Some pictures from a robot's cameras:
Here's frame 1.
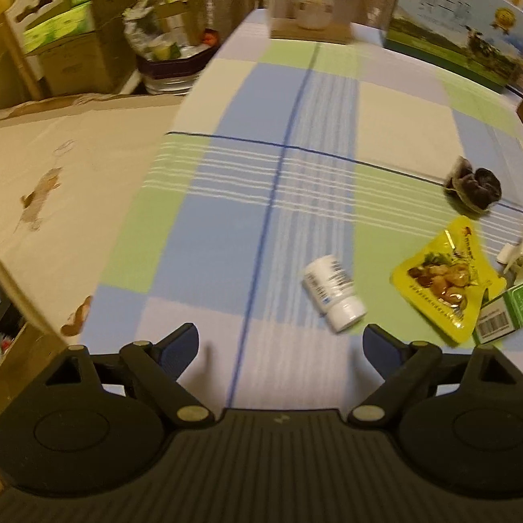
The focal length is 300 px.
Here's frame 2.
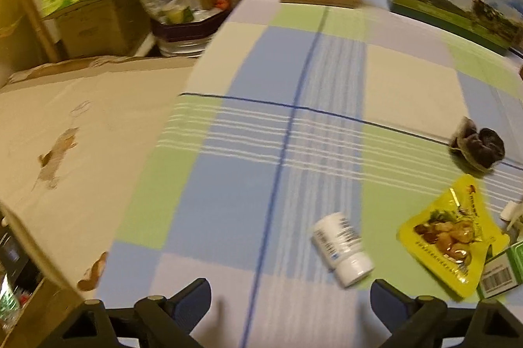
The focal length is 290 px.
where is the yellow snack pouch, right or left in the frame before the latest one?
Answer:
right
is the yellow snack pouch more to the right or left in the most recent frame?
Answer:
right
